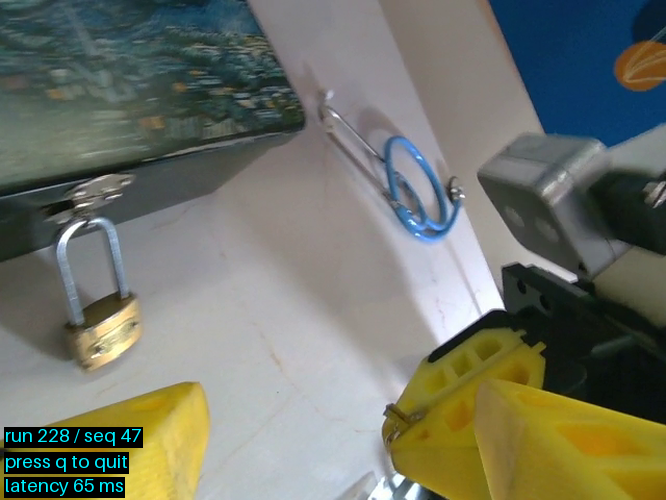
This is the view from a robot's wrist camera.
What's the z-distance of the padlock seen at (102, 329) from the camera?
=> 6.8 inches
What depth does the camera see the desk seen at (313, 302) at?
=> 12.0 inches
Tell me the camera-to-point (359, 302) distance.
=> 13.6 inches
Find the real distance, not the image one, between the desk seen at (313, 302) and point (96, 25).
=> 8.3 inches
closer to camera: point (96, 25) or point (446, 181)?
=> point (96, 25)
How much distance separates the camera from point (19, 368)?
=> 6.5 inches
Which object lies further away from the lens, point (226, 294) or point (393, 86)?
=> point (393, 86)
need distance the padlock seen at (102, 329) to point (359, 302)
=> 8.3 inches
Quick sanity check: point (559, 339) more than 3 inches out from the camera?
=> yep
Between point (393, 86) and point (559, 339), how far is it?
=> 19.3 inches
